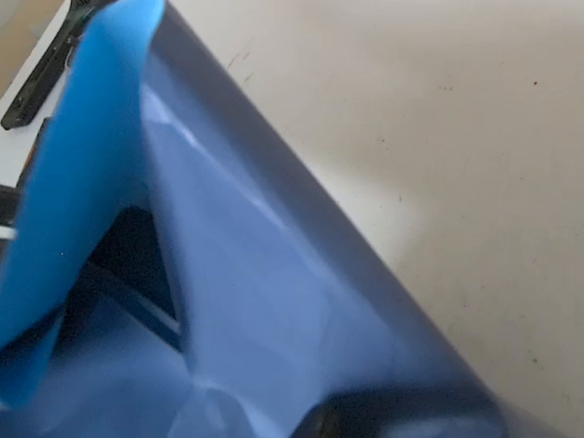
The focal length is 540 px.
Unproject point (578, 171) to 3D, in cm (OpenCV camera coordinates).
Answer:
(12.3, -1.8, 21.0)

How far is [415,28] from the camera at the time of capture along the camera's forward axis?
29.7 cm

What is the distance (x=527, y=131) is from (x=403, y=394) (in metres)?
0.18

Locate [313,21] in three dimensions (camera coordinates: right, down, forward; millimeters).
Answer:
(14, -123, 357)

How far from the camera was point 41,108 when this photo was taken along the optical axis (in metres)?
0.55

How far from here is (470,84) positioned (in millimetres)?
261

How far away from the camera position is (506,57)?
0.818 ft

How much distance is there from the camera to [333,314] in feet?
0.31

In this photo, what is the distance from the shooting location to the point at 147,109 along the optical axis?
0.10 metres

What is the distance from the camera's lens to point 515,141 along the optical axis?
23.4 centimetres

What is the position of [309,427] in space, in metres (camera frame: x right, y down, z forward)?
(0.004, 0.031, 0.095)

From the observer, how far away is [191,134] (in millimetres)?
96

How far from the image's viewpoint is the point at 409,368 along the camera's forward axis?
0.09 m
